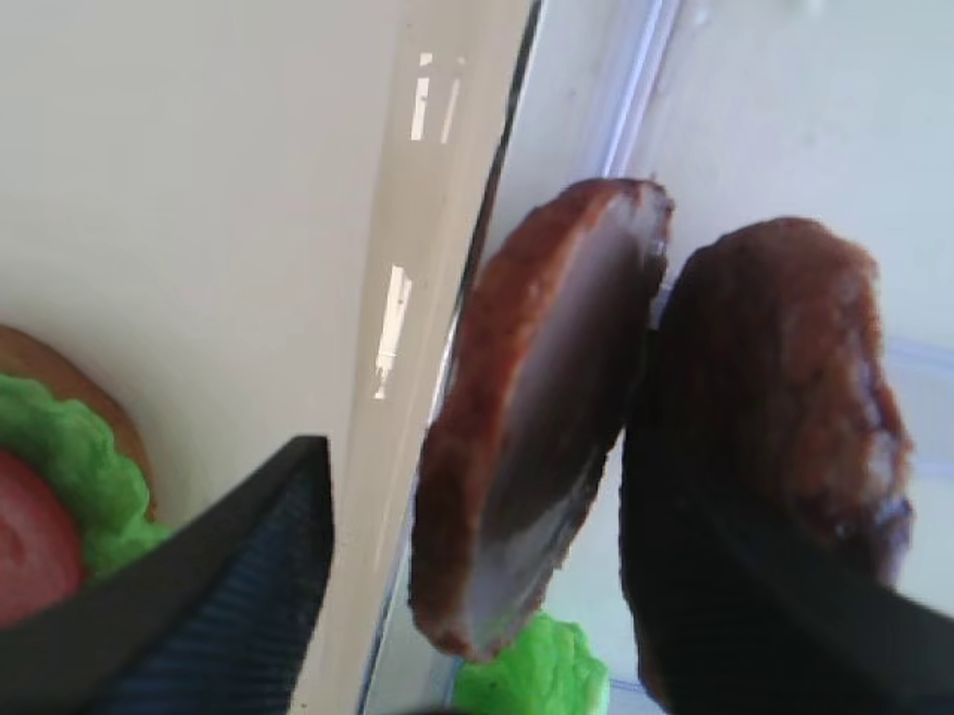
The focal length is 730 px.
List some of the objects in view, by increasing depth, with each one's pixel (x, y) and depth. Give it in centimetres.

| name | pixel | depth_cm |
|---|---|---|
| green toy lettuce | [108, 496] | 18.0 |
| green toy lettuce | [550, 668] | 20.0 |

